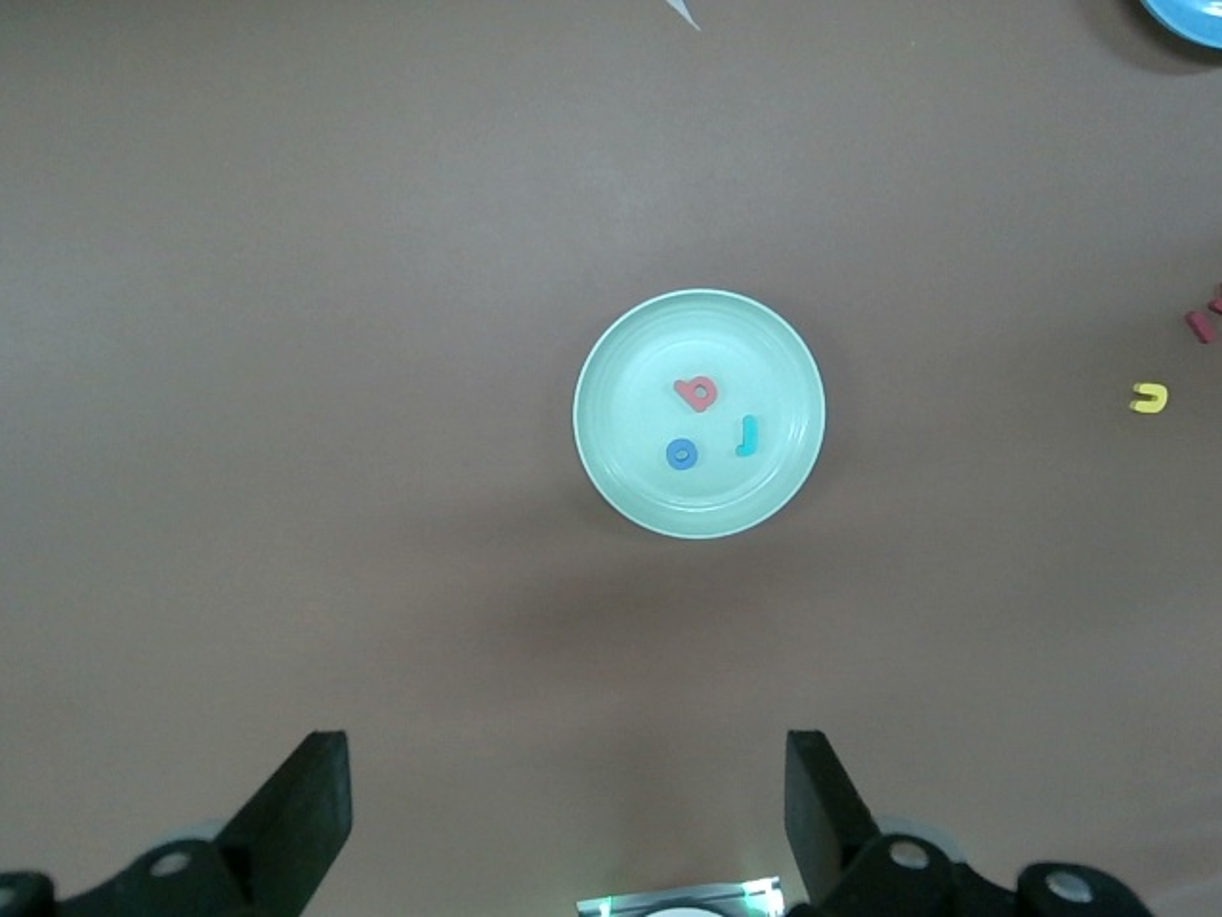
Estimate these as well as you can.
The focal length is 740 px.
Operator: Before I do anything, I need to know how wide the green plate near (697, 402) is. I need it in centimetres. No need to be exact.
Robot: 20 cm.
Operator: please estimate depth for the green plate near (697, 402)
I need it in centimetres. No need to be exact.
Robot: 60 cm.
